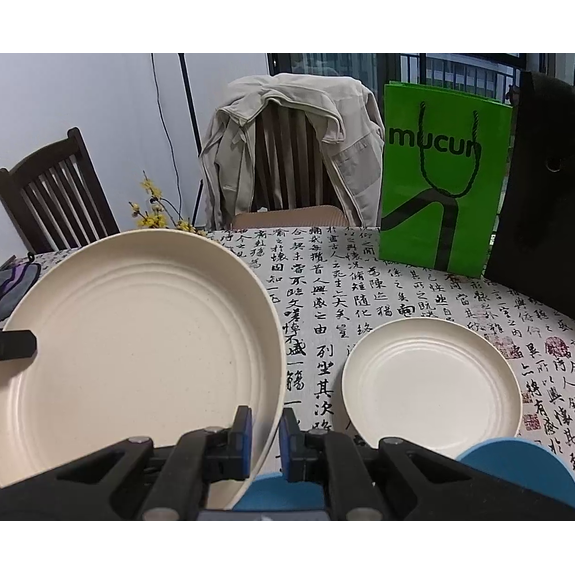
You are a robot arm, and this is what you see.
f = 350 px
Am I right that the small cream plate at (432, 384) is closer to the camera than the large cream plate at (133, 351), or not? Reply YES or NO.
NO
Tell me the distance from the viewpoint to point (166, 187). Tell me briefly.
That's 180.8 centimeters.
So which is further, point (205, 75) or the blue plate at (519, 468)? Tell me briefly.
Point (205, 75) is the farther one.
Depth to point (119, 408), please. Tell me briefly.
It's roughly 16.4 centimeters from the lens.
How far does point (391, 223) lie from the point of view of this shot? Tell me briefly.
Estimated at 51.6 centimeters.
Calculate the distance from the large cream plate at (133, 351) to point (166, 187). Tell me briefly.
That's roughly 183.1 centimeters.
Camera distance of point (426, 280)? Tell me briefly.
Depth: 50.7 centimeters.
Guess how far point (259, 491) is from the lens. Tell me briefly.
I'd say 21.9 centimeters.
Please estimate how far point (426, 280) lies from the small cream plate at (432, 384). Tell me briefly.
I'd say 19.8 centimeters.
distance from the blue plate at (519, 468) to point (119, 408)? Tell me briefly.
It's about 30.9 centimeters.
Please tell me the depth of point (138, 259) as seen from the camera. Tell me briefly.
It's 20.6 centimeters away.
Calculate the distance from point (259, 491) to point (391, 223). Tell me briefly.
Best guess: 42.7 centimeters.
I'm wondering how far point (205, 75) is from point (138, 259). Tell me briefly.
Roughly 165.8 centimeters.
